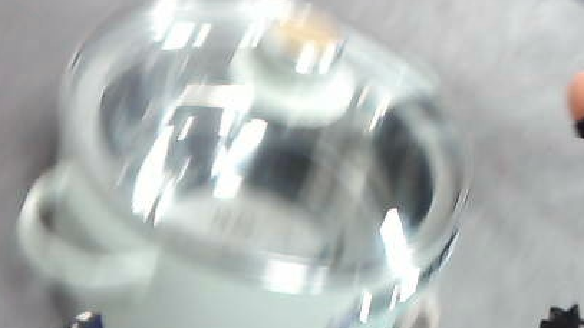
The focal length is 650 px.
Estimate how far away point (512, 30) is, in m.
0.884
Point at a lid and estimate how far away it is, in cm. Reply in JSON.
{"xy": [347, 175], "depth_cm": 49.3}
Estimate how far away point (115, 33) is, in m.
0.385
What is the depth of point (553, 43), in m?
0.890
